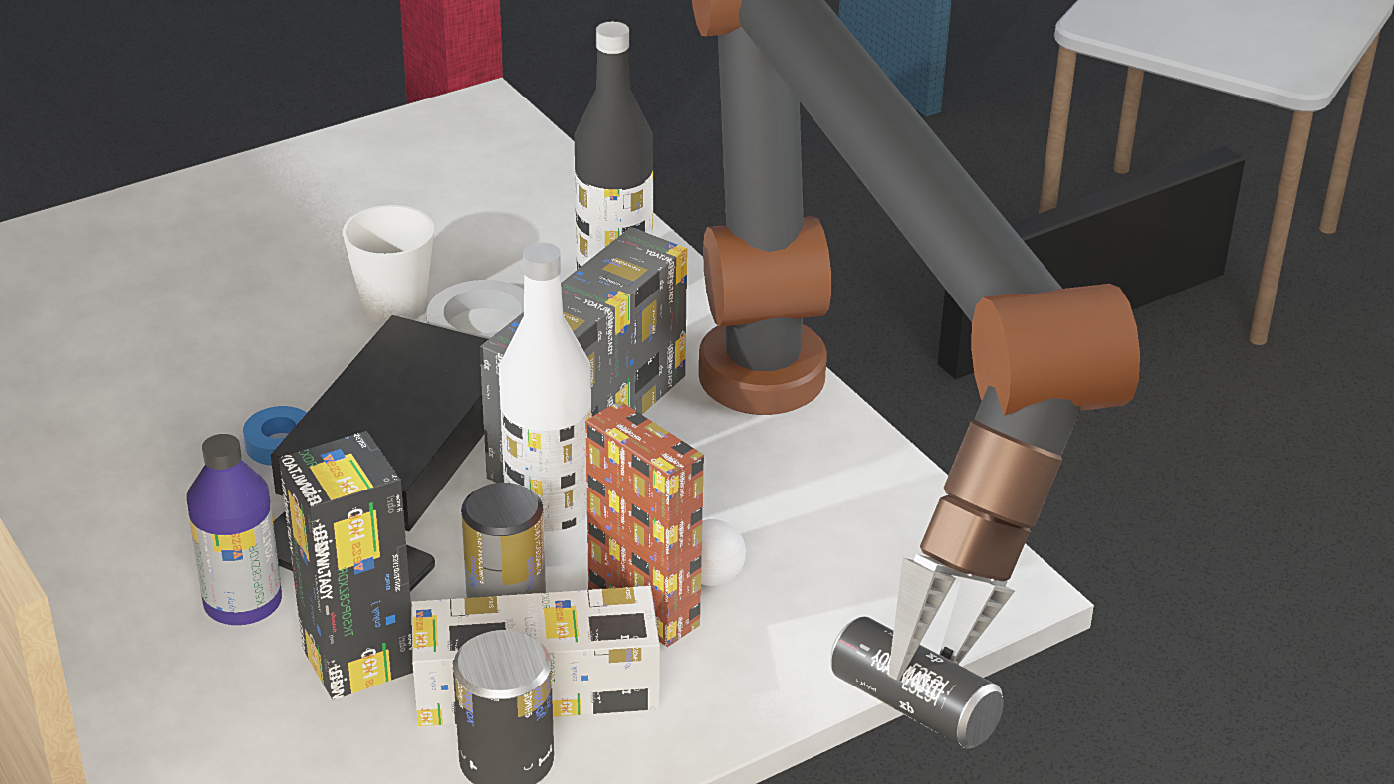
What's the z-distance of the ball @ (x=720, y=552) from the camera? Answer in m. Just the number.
1.92

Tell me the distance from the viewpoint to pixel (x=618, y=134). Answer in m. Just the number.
2.16

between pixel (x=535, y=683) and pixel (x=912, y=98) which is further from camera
pixel (x=912, y=98)

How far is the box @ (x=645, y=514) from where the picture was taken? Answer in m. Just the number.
1.84

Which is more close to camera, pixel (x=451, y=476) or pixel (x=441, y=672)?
pixel (x=441, y=672)

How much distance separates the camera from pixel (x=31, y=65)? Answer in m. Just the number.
4.35

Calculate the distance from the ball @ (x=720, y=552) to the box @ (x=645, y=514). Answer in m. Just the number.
0.11

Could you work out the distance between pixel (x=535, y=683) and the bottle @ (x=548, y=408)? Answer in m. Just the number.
0.26

